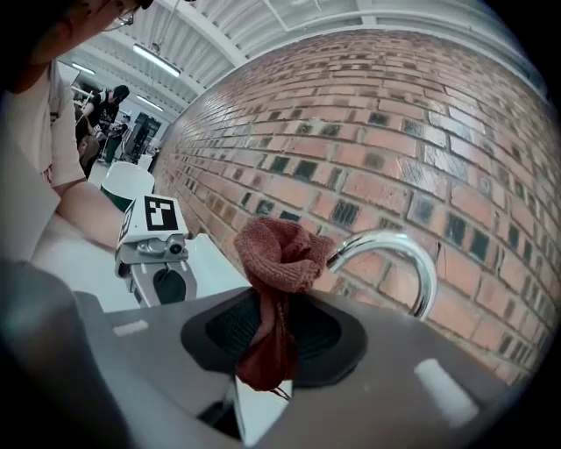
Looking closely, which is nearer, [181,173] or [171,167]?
[181,173]

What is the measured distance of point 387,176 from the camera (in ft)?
0.639

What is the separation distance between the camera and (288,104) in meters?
0.367

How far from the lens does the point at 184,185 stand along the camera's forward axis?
66.5 centimetres

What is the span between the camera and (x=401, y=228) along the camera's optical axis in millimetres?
171

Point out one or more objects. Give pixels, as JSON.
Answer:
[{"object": "cloth", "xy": [279, 259]}]

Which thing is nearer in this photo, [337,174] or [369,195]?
[369,195]

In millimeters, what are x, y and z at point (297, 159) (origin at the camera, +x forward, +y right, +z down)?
(301, 45, -152)

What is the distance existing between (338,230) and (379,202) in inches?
3.49

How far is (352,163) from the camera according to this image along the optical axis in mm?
233

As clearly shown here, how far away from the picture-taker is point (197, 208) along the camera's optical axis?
50.5 cm

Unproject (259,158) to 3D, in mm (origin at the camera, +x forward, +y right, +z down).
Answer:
(372, -60, -191)

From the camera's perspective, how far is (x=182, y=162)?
820 millimetres

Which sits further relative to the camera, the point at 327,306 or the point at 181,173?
the point at 181,173

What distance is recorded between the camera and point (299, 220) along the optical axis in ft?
0.879

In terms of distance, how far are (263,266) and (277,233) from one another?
2.8 centimetres

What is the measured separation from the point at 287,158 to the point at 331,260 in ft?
0.907

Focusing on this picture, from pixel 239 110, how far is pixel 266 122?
293mm
